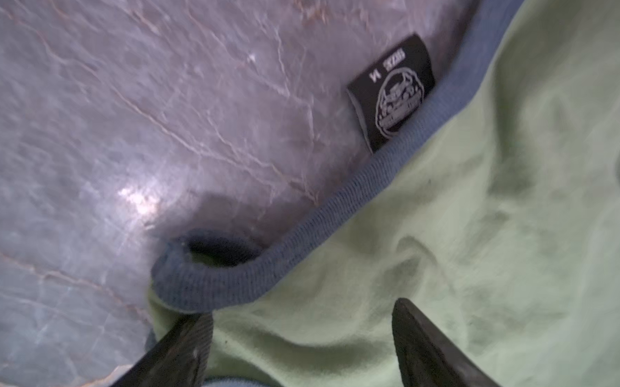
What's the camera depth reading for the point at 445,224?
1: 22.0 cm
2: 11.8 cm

2

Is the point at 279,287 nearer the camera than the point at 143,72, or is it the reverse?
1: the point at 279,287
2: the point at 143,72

2

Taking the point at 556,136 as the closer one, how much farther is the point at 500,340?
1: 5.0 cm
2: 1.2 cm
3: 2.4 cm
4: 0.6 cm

3

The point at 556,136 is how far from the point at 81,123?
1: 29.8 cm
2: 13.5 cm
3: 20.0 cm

3

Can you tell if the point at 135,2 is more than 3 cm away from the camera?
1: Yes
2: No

1

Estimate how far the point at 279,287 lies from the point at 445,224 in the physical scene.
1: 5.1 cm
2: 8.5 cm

2

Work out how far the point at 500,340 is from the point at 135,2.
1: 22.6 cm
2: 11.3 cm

1

